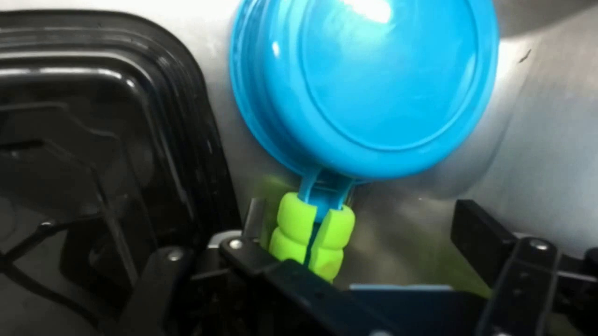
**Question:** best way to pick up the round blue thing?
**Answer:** grip it by the handle

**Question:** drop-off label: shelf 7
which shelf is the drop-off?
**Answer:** The drop-off is shelf 7.

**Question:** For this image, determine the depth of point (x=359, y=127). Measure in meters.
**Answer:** about 0.130 meters

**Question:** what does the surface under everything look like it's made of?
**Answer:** shiny metal, probably steel

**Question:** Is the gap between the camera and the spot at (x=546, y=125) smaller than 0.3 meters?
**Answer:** yes

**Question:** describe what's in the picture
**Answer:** A gripper's black fingers are near a round blue item with a bright green handle, lying on a shiny metal surface next to a glossy black tray-like object.

